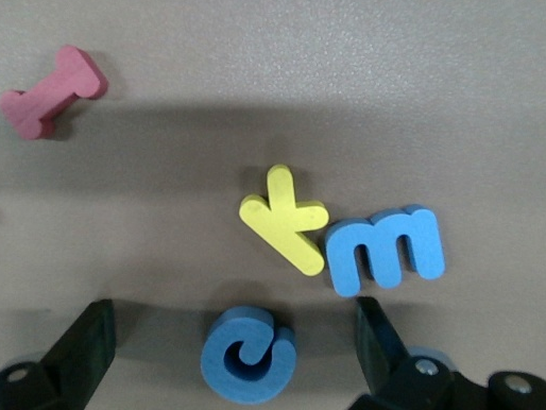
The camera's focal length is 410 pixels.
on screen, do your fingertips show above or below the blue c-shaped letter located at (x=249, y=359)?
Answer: above
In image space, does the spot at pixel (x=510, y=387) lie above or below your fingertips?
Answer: below
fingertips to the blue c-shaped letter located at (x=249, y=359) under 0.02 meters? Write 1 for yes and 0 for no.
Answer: 0
